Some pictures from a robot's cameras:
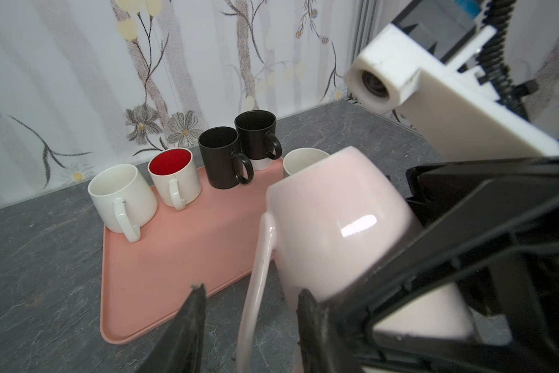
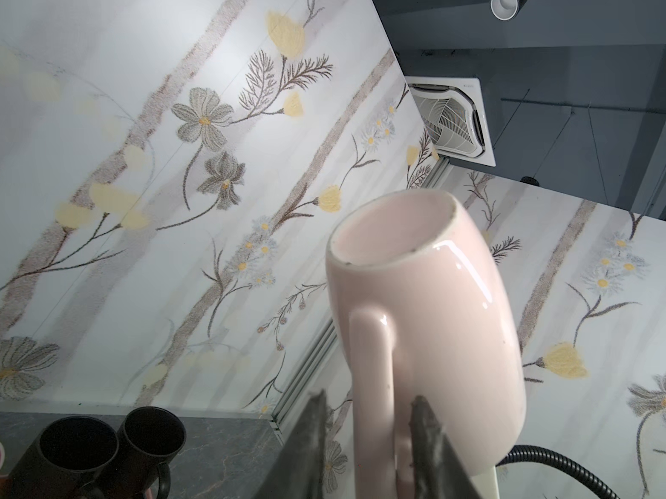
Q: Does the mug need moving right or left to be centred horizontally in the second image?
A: right
